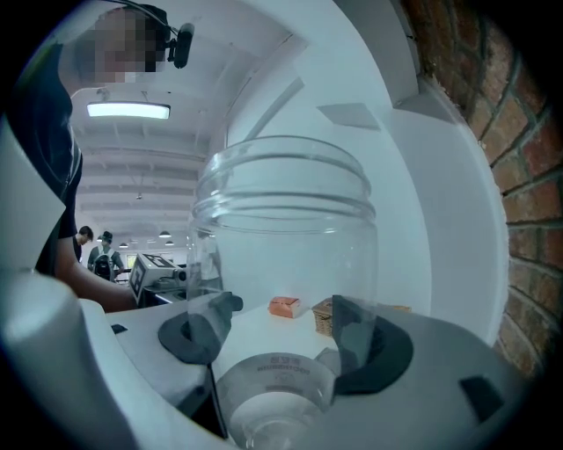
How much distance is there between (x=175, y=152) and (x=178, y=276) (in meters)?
3.337

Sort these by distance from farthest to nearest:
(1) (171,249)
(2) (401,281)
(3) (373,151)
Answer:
(1) (171,249) → (3) (373,151) → (2) (401,281)

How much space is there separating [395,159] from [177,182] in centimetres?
487.0

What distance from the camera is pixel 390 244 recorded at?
0.373 m

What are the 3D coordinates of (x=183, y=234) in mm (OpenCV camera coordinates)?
(-3932, 336, 4591)

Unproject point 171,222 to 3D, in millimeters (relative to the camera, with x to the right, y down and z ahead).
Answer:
(-4310, -117, 4290)

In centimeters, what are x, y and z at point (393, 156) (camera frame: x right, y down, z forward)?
(38.7, -24.0, 35.0)

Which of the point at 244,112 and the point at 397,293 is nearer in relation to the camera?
the point at 397,293

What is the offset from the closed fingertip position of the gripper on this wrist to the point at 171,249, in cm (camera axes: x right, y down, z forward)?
(-443.0, 89.1, 431.9)

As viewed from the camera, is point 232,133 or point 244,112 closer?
point 244,112

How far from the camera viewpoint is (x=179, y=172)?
315.0 centimetres

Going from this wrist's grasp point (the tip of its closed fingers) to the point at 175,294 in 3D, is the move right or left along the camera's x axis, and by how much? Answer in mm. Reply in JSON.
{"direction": "left", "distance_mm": 171}

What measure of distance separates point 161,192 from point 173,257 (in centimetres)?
267.7

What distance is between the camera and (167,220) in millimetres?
4205

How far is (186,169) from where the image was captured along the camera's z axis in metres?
3.196

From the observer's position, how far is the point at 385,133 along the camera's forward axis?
35.5 centimetres

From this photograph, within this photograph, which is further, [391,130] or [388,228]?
[388,228]

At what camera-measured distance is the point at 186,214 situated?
4464mm

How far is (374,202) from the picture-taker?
0.418m

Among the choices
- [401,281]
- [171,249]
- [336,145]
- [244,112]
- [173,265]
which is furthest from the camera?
[171,249]

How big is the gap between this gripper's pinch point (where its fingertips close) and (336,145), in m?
0.638

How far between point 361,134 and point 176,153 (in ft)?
11.187

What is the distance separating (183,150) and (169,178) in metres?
1.485

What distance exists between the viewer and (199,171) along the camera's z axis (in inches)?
133.34

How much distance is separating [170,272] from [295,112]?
1.004m

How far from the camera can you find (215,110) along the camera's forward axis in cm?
156.3

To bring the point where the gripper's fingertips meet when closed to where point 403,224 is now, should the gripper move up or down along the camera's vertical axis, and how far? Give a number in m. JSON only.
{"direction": "up", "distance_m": 0.057}
